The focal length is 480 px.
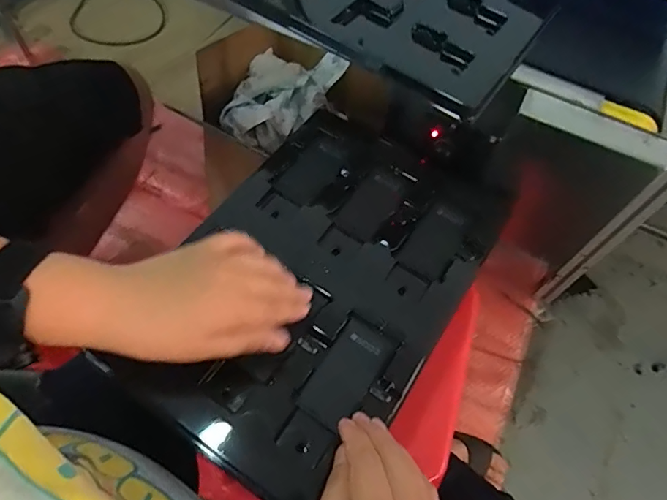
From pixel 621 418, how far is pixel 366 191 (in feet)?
3.088

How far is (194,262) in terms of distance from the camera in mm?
313

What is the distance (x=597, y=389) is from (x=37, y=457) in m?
1.184

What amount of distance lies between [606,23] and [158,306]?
520 mm

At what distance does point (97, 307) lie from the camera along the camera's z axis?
276 mm

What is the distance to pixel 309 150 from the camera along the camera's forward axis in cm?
49.2

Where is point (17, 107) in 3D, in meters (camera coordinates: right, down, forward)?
(-0.432, -0.195, 0.652)

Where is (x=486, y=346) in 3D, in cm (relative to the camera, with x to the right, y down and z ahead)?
(34.5, 21.6, 107.2)

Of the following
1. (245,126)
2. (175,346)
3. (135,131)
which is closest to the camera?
(175,346)

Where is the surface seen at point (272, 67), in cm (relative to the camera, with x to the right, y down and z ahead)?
(-13.1, -39.2, 102.4)

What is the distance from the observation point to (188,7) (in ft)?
5.127

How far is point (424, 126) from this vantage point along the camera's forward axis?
49.4 cm

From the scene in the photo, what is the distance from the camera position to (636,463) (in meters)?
0.988

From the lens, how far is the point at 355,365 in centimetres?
38.0

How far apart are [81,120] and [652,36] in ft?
2.414

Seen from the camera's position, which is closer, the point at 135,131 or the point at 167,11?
the point at 135,131

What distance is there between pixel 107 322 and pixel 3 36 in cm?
168.8

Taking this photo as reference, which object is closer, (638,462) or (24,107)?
(24,107)

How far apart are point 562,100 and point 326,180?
22.1 cm

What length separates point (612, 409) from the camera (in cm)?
106.7

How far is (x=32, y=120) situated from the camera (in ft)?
2.187

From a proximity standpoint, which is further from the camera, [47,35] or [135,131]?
[47,35]

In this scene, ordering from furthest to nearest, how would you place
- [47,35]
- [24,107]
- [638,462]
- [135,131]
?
[47,35], [638,462], [135,131], [24,107]
